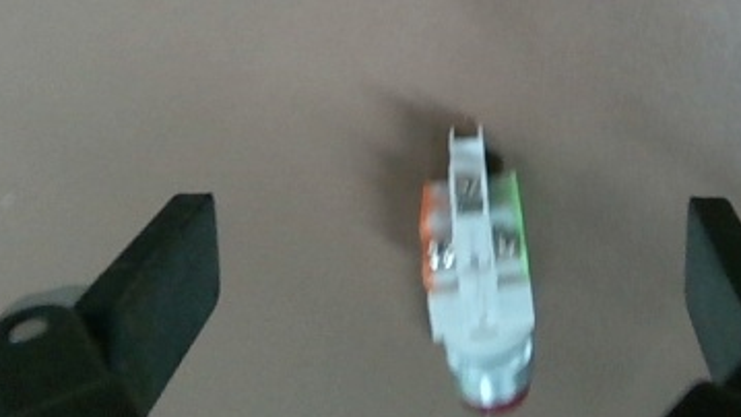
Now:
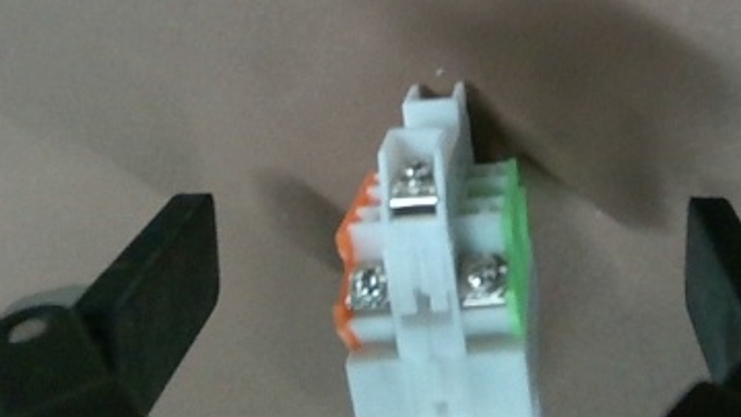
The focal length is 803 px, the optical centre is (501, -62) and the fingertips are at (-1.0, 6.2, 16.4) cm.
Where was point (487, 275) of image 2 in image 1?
[511, 243]
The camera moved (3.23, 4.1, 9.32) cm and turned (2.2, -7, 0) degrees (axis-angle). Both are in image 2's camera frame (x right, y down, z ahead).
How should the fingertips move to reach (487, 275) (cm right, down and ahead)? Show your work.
Match in image 1: (511, 243)
Lens distortion: small
With the camera's turn undone = (511, 243) rotated by (-2.2, 7, 0) degrees = (611, 282)
Disparity in x = 611 - 487 = 124 px
Pixels from centre = 611 - 501 = 110 px
Depth = (focal length · move right - pixels from centre · move ahead) / disparity = (803 · 3.23 - 110 · 9.32) / 124 = (2593.69 - 1025.2) / 124 = 1568.49 / 124 = 12.6 cm
Right of the camera = (x - centre x) · depth / focal length = (487 - 501) · 12.6 / 803 = -0.2 cm
Down from the camera = (y - centre y) · depth / focal length = (275 - (-62)) · 12.6 / 803 = 5.3 cm
From the fingertips = (right, down, depth) - fingertips = (-0.2, 5.3, 12.6) - (-1.0, 6.2, 16.4) = (0.8, -0.9, -3.8) cm
Between the fingers? maybe
